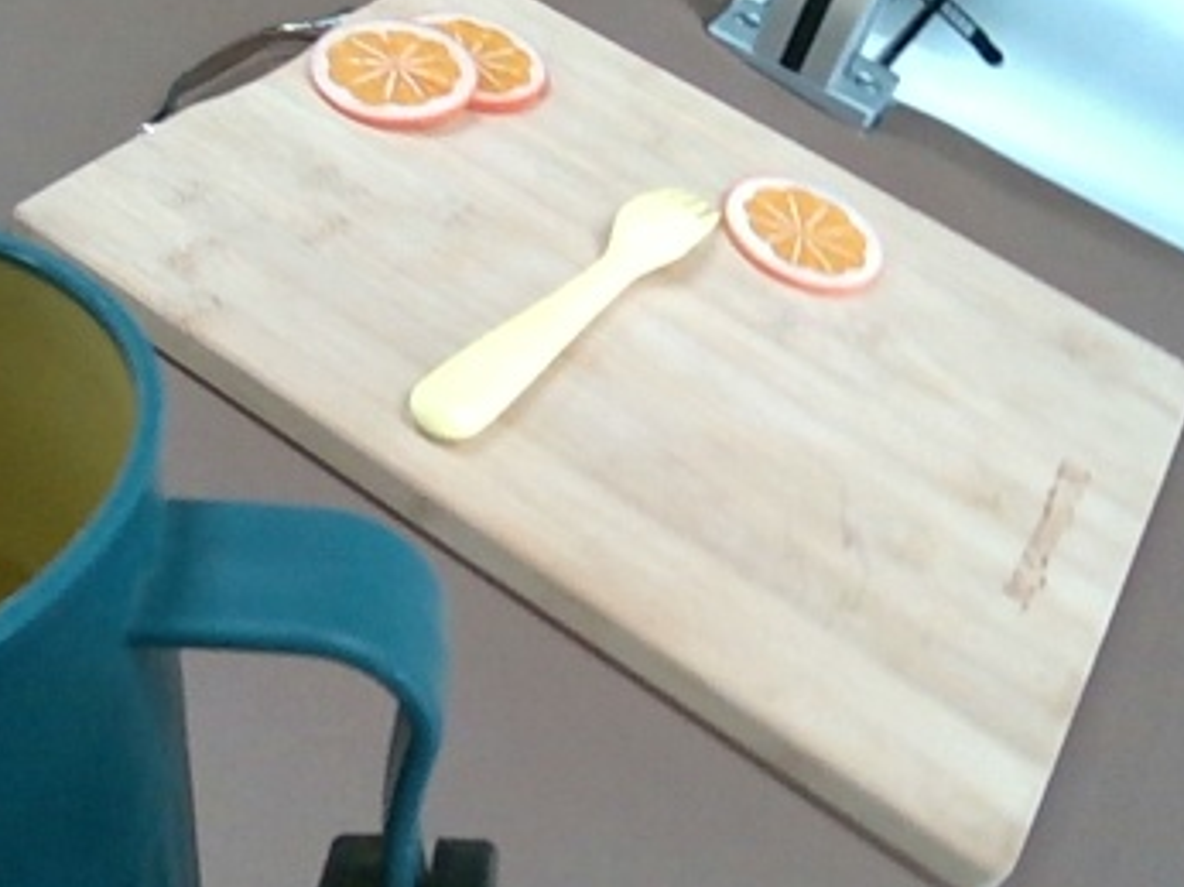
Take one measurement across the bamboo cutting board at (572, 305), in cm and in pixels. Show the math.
True span ~ 32.3 cm
Edges: (240, 90), (1099, 646)
Span in the image = sqrt((1099 - 240)**2 + (646 - 90)**2) = 1023 px
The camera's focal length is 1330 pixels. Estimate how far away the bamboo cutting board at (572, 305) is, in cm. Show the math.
Distance = focal length * true span / span in the image = 1330 * 32.3 / 1023 = 42.0 cm
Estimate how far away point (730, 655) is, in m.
0.345
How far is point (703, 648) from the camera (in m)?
0.344
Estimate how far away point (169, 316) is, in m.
0.379
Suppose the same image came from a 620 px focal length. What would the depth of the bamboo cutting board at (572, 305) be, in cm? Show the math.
Distance = focal length * true span / span in the image = 620 * 32.3 / 1023 = 19.6 cm
